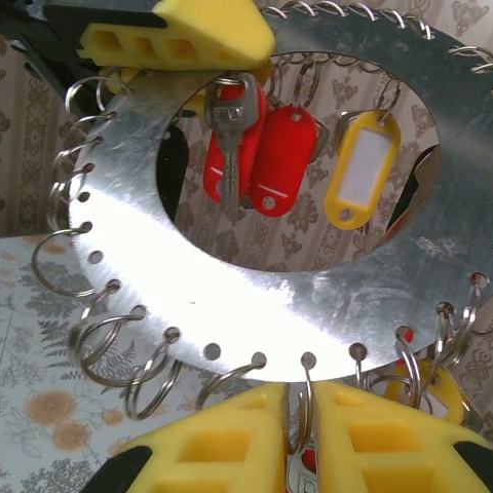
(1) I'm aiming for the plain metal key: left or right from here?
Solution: Left
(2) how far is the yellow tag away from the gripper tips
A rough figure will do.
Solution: Around 10 centimetres
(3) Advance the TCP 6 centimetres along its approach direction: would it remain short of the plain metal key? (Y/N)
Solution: Y
